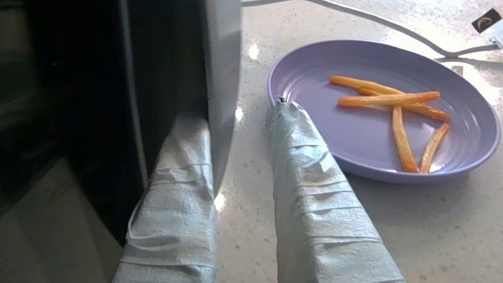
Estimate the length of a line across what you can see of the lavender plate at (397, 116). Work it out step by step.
Real span ≈ 19.1 cm
Opposite edges: (269, 81), (497, 144)
Span in pixels = √((497 - 269)² + (144 - 81)²) = 237 px
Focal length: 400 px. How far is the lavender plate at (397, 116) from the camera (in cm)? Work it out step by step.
Depth = focal length · real span / span in pixels = 400 · 19.1 / 237 = 32.2 cm
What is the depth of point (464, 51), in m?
0.460
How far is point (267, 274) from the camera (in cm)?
24.7
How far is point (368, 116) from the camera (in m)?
0.368
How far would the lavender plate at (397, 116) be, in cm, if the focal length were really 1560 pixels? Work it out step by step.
Depth = focal length · real span / span in pixels = 1560 · 19.1 / 237 = 125.7 cm
